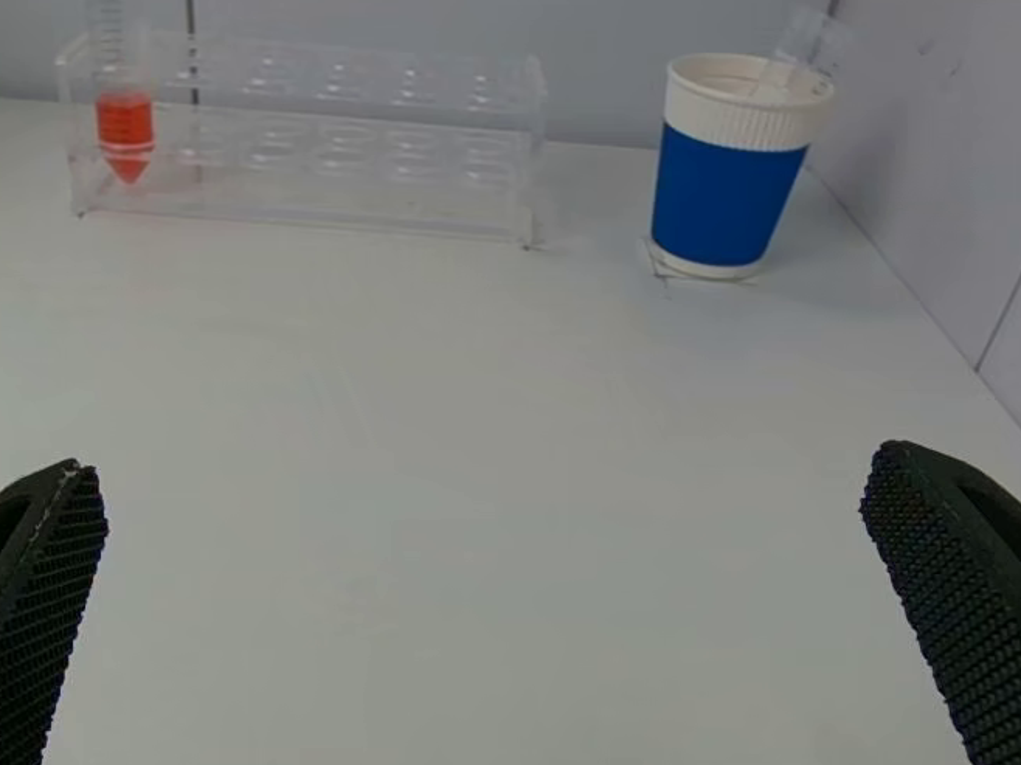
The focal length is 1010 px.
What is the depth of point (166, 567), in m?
0.315
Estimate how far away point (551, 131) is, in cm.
67.1
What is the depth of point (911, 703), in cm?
29.2
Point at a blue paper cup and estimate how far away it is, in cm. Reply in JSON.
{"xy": [740, 129], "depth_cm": 45.4}
